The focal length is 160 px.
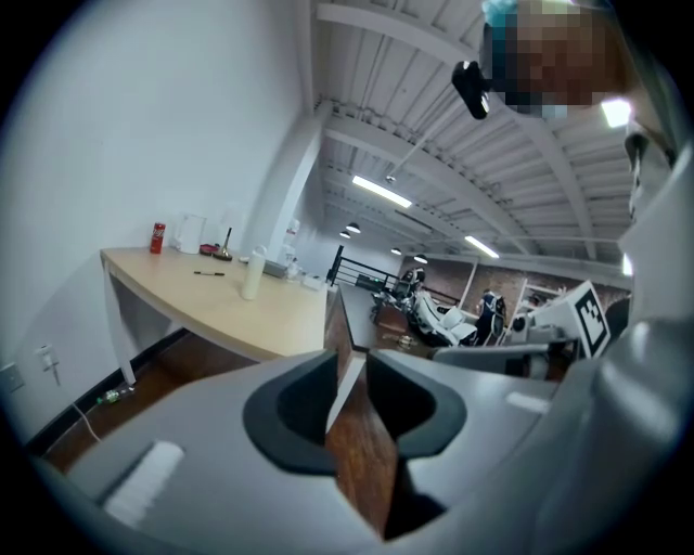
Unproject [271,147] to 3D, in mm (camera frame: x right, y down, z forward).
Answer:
(-741, -1207, 1264)

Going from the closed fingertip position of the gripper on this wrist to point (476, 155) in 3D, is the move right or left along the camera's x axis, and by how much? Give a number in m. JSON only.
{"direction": "right", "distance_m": 1.672}

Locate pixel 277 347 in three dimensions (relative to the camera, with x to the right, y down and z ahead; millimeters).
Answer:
(-183, 192, 377)

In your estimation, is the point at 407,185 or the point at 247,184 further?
the point at 407,185

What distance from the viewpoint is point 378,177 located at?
3076mm

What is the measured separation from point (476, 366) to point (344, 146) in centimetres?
330.8

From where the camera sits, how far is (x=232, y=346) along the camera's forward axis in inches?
13.31

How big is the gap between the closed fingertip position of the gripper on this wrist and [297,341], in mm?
386

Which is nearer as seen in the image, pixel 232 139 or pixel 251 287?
pixel 251 287

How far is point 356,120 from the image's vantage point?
68.94 inches

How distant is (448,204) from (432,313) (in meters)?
3.12

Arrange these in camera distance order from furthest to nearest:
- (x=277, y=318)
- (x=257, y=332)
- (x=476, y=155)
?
(x=476, y=155), (x=277, y=318), (x=257, y=332)

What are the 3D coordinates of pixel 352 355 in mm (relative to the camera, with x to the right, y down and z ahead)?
(16, 287, 529)

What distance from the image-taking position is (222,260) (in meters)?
0.83

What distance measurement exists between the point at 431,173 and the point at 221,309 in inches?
105.02

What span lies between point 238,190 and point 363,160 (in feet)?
8.05

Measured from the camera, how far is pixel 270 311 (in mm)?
540

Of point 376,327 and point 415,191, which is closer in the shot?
point 376,327

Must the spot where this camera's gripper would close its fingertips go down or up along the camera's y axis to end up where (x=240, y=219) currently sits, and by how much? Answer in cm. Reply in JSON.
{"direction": "up", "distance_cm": 36.9}

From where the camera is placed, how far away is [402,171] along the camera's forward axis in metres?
2.54

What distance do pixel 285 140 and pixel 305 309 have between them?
1.83 metres

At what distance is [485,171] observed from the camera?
1.70 m

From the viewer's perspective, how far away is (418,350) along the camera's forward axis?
1.989ft

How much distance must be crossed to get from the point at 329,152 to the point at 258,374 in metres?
3.65

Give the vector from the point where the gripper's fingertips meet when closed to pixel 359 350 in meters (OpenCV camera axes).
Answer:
(0.030, 0.214, 0.413)

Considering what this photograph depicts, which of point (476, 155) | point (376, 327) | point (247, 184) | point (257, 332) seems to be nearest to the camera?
point (257, 332)

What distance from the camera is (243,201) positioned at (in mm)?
1246
